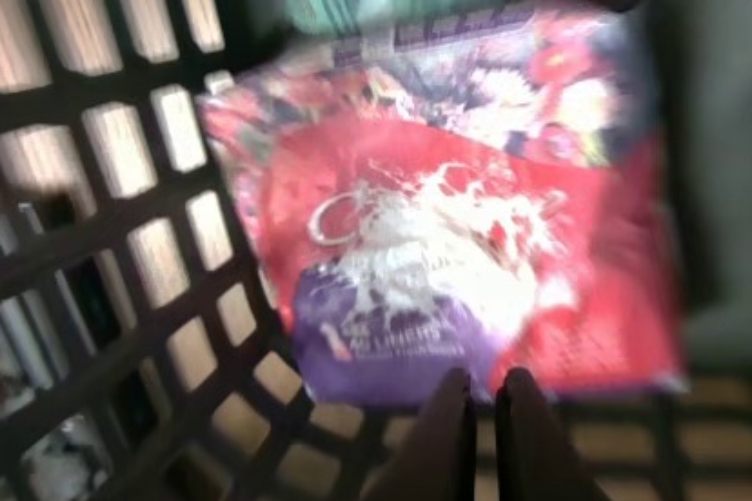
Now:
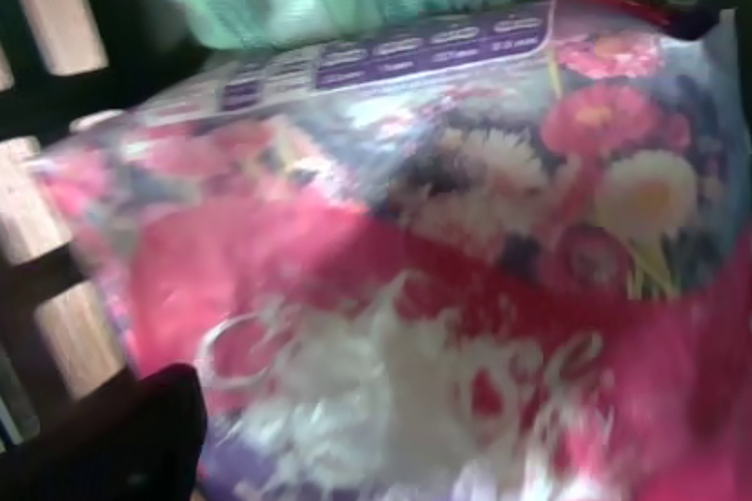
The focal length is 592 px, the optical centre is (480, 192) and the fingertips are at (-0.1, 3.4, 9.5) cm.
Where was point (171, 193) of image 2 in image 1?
[300, 116]
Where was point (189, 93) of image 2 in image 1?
[312, 54]
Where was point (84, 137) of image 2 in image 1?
[240, 80]
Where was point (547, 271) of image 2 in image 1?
[533, 151]
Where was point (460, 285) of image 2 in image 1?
[482, 164]
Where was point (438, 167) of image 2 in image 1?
[469, 93]
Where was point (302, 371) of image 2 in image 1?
[379, 231]
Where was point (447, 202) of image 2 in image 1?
[474, 113]
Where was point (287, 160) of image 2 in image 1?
[377, 92]
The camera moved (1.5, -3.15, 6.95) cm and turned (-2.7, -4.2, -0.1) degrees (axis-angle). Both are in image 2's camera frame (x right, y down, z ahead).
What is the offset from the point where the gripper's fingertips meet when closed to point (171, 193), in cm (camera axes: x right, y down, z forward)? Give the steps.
Same point in image 1: (300, 116)
Lens distortion: small
Corrected for the turn = (300, 116) rotated by (2.7, 4.2, 0.1) degrees = (346, 89)
Parallax in x = 346 − 171 = 175 px
Pixels from centre = 346 − 480 = -134 px
Depth = (focal length × move right − pixels from centre × move ahead) / parallax = (592 × 1.5 − (-134) × 6.95) / 175 = (888 − (-931.3)) / 175 = 1819.3 / 175 = 10.4 cm
Right of the camera = (x − centre x) × depth / focal length = (171 − 480) × 10.4 / 592 = -5.4 cm
Down from the camera = (y − centre y) × depth / focal length = (193 − 192) × 10.4 / 592 = 0.0 cm
Offset = (right, down, depth) − fingertips = (-5.4, 0.0, 10.4) − (-0.1, 3.4, 9.5) = (-5.3, -3.4, 0.9) cm
Between the fingers? no
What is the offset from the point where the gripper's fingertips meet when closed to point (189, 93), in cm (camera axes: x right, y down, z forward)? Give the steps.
Same point in image 1: (312, 54)
Lens distortion: small
Corrected for the turn = (312, 54) rotated by (2.7, 4.2, 0.1) degrees = (357, 27)
Parallax in x = 357 − 189 = 168 px
Pixels from centre = 357 − 480 = -123 px
Depth = (focal length × move right − pixels from centre × move ahead) / parallax = (592 × 1.5 − (-123) × 6.95) / 168 = (888 − (-854.85)) / 168 = 1742.85 / 168 = 10.4 cm
Right of the camera = (x − centre x) × depth / focal length = (189 − 480) × 10.4 / 592 = -5.1 cm
Down from the camera = (y − centre y) × depth / focal length = (93 − 192) × 10.4 / 592 = -1.7 cm
Offset = (right, down, depth) − fingertips = (-5.1, -1.7, 10.4) − (-0.1, 3.4, 9.5) = (-5.0, -5.1, 0.9) cm
Between the fingers? no
